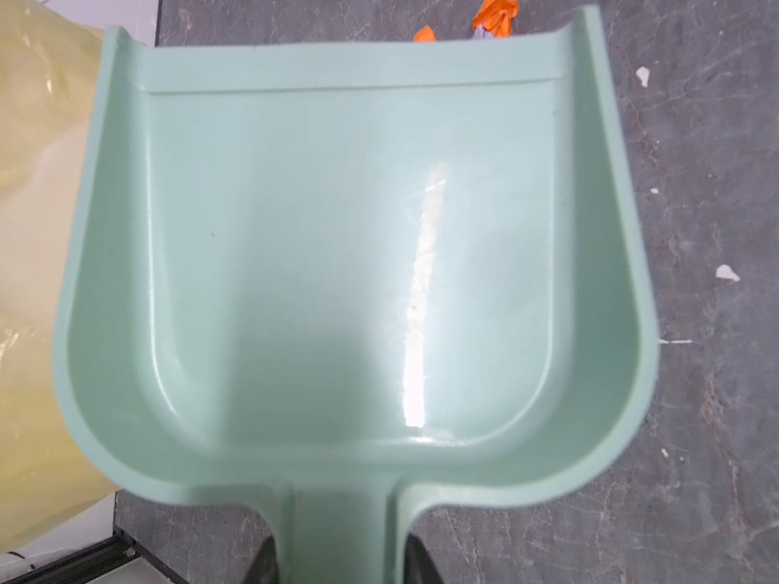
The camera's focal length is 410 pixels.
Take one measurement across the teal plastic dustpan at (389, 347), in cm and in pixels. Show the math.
Real size ≈ 13.5 cm
Endpoints: (54, 363), (657, 335)
Size in pixels = √((657 − 54)² + (363 − 335)²) = 604 px
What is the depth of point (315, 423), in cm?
11.8
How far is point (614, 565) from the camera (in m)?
0.25
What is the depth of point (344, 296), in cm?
12.1
